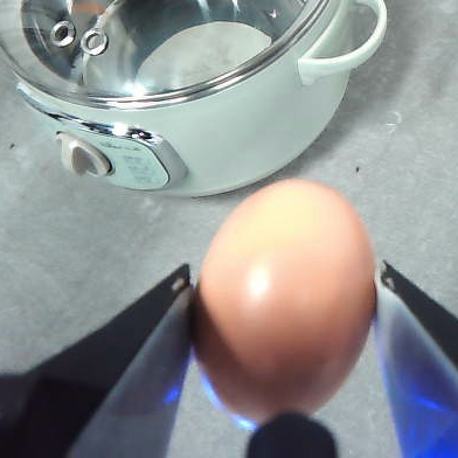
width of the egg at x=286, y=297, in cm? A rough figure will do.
4 cm, roughly.
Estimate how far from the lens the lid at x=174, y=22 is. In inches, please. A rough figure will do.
Close to 19 in.
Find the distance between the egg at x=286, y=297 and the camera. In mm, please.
105 mm.
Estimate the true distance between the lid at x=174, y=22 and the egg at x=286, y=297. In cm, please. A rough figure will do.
Somewhere around 42 cm.
